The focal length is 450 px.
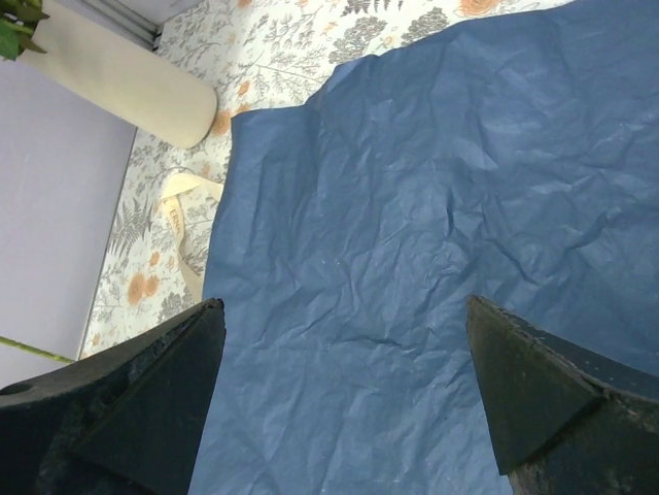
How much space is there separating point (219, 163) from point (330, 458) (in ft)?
1.268

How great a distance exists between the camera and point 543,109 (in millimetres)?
324

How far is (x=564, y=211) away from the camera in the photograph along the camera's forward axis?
300 mm

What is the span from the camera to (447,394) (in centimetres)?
32.0

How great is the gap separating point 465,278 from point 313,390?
6.78 inches

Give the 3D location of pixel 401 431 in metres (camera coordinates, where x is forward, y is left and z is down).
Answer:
(0.337, -0.055, 0.141)

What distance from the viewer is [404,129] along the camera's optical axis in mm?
370

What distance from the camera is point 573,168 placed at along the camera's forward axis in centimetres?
30.4

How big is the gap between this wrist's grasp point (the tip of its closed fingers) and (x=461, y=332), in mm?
203

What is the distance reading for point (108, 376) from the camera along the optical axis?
3.22 inches

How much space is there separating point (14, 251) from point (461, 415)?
731 mm

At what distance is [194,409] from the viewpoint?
120mm

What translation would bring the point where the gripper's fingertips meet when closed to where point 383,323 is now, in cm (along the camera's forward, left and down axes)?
(22.1, -4.0, 4.3)

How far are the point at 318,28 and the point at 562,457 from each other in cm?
53.8

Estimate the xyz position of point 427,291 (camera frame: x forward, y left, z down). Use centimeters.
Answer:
(34.9, -7.8, 3.5)

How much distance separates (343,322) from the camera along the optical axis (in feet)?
1.302

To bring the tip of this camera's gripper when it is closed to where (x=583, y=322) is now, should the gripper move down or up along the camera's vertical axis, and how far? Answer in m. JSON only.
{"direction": "down", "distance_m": 0.028}

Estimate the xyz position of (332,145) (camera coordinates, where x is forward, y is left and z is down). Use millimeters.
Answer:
(421, -3, -95)

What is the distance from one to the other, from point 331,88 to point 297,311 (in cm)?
21.7

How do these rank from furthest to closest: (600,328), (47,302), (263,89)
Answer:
1. (47,302)
2. (263,89)
3. (600,328)

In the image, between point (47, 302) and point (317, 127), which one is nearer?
point (317, 127)

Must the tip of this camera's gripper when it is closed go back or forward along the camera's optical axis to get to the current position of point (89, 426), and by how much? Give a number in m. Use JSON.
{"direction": "back", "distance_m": 0.076}

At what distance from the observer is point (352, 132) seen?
0.400m

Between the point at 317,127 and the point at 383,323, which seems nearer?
the point at 383,323

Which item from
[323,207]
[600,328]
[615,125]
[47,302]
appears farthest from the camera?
[47,302]

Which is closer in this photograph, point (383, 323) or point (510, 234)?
point (510, 234)

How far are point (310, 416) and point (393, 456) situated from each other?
0.296 ft
